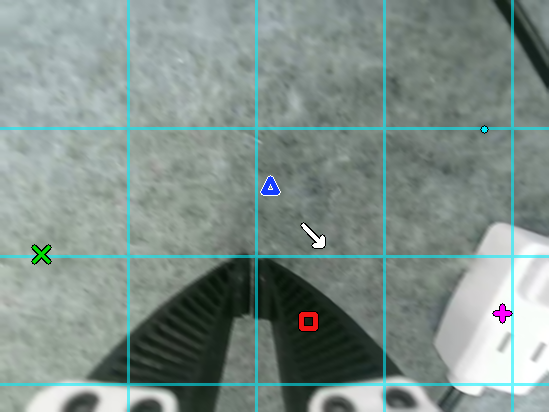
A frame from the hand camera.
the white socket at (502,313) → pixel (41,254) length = 14cm
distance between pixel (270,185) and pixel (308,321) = 4cm
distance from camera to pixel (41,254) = 12cm
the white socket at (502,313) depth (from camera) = 11cm
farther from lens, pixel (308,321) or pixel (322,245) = pixel (322,245)
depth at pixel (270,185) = 12cm
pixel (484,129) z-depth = 12cm
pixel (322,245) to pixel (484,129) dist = 6cm
